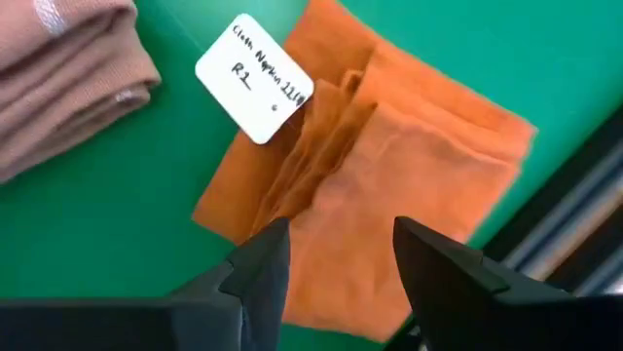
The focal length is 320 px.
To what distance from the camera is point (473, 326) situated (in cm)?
6.2

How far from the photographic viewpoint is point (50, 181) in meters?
0.147

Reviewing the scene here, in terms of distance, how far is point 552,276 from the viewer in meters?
0.175

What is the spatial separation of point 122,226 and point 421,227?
0.145 meters

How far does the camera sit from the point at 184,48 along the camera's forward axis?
142mm

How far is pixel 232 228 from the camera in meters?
0.165

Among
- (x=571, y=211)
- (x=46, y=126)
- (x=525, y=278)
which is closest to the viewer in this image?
(x=525, y=278)

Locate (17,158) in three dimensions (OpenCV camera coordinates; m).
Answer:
(-0.128, -0.008, 0.133)

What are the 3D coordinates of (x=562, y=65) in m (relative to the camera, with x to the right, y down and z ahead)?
(0.135, -0.061, 0.170)

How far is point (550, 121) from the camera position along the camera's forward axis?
0.575ft

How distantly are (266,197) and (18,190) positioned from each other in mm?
116

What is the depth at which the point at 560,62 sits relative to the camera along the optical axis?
0.555 ft

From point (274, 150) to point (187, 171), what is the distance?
0.145 ft

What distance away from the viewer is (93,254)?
158 mm

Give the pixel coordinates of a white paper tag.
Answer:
(255, 78)

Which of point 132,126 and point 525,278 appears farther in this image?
point 132,126

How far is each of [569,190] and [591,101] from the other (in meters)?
0.054

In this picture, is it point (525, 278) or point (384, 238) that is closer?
point (525, 278)
